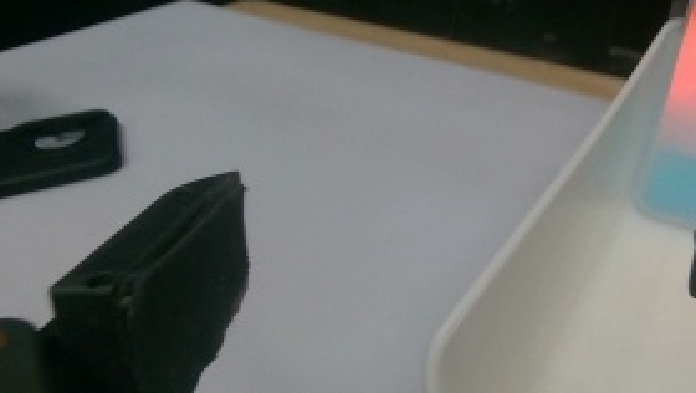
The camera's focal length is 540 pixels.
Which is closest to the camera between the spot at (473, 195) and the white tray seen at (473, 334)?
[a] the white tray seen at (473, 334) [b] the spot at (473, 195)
a

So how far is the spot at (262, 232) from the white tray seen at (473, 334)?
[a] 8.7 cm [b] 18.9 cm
b

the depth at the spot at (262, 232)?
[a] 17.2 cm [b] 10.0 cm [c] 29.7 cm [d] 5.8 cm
c

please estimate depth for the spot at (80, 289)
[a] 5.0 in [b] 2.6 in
b

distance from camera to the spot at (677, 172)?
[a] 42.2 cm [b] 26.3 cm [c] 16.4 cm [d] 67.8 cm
b

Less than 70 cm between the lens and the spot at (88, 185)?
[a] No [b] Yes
b

